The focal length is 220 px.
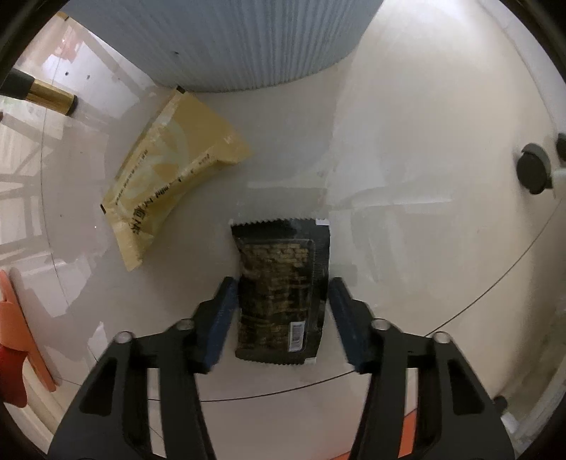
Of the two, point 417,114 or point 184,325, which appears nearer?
point 184,325

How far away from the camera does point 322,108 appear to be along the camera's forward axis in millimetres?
132

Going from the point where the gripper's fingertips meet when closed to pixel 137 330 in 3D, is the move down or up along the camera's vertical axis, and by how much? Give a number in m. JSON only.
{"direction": "down", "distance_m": 0.052}

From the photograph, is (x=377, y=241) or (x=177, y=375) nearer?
(x=177, y=375)

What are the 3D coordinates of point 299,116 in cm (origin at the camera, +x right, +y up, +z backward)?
(1.2, 7.5, -13.3)

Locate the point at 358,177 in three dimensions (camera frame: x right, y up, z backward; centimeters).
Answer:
(4.9, 3.3, -13.2)

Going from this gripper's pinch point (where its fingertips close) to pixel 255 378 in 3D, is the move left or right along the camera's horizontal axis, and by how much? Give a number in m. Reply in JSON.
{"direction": "left", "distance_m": 0.021}

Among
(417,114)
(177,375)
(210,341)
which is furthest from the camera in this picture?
(417,114)

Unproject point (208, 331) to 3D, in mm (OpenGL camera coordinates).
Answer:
(-27, -38, -72)

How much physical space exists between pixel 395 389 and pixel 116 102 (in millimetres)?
267

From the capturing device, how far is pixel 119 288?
0.469 ft

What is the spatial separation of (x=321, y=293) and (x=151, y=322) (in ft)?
0.44

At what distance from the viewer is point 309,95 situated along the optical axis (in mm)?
130

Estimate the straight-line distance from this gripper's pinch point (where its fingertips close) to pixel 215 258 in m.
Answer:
0.05

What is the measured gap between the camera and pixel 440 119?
0.12 metres

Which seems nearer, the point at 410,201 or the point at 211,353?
the point at 211,353

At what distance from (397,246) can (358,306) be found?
0.07 m

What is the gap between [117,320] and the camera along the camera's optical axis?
0.474 feet

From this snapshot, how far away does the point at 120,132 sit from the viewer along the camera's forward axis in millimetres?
137

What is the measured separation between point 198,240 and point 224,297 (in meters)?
0.06

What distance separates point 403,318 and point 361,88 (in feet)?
0.56

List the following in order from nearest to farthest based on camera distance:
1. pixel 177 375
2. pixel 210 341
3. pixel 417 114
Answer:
pixel 177 375
pixel 210 341
pixel 417 114

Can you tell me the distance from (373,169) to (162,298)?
17.6cm

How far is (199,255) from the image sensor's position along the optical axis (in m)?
0.14

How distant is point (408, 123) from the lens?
124mm

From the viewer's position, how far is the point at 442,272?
12.8 cm

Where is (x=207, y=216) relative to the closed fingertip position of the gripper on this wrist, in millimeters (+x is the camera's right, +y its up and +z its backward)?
(-49, 45, -8)
